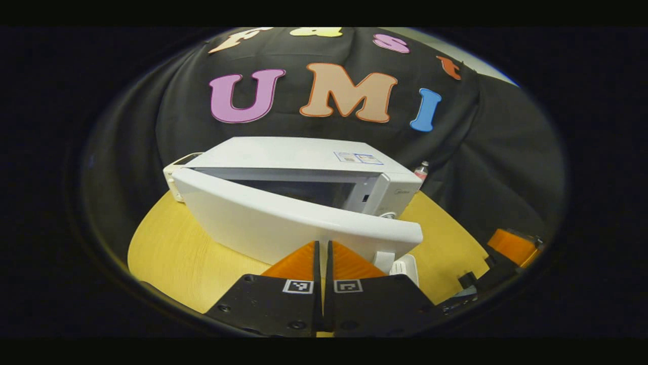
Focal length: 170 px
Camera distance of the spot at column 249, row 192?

The depth is 15.3 cm.

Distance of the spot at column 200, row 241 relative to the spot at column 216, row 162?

Roughly 27.7 cm in a straight line.

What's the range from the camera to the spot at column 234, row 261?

Maybe 28.6 cm.

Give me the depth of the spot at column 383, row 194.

24.3 cm or so.

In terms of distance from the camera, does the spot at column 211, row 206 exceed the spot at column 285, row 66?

No

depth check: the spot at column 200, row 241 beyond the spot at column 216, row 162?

Yes

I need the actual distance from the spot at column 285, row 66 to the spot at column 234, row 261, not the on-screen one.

Best guess: 70.7 cm.

